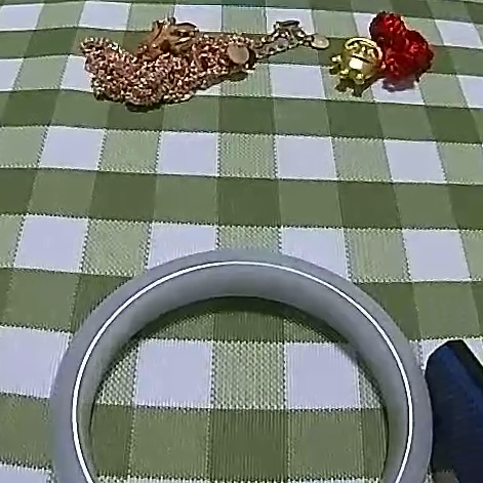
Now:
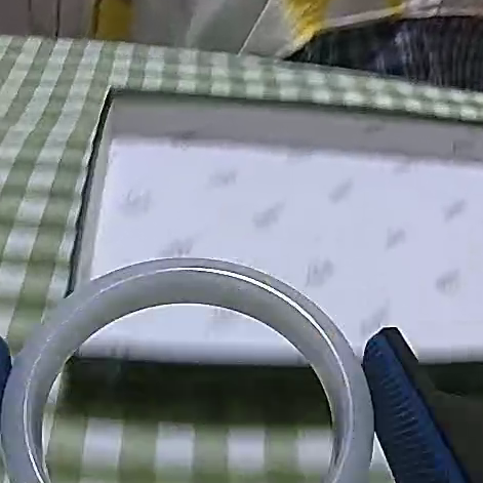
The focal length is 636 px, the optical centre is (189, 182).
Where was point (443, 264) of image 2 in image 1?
out of view
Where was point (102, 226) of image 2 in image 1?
out of view
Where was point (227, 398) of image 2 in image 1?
out of view
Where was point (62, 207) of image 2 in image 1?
out of view
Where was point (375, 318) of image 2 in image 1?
out of view
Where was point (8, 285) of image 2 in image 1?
out of view
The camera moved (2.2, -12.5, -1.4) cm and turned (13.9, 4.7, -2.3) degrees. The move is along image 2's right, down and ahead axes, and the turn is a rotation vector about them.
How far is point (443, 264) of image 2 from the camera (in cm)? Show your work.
In image 1: out of view, so can't triangulate
Depth ≈ 34.1 cm
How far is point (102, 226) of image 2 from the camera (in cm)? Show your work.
In image 1: out of view, so can't triangulate
Depth ≈ 34.4 cm
